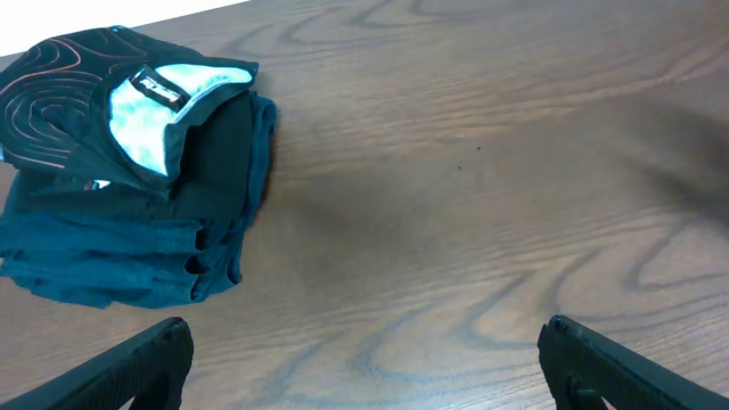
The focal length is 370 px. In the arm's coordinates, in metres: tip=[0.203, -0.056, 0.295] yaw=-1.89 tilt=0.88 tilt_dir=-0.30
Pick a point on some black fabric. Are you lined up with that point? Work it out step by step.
Black fabric: pixel (209, 191)
Spot straight below the gripper: (369, 362)
Gap right in the image ≈ -0.164 m
Gap up in the image ≈ 0.155 m
Image right, in the arm's axes = (cos(yaw), sin(yaw)) = (cos(-1.89), sin(-1.89)) = (-0.314, -0.949)
Image up, in the arm's axes = (-sin(yaw), cos(yaw)) = (0.949, -0.314)
Move = gap right * image right + gap up * image up = -0.164 * (-0.314, -0.949) + 0.155 * (0.949, -0.314) = (0.199, 0.107) m
Goal = tip + move = (0.203, -0.056) + (0.199, 0.107) = (0.402, 0.051) m
Distance to move = sqrt(0.199^2 + 0.107^2) = 0.226 m
Lined up (within 0.02 m)? 0.226 >= 0.02, so no
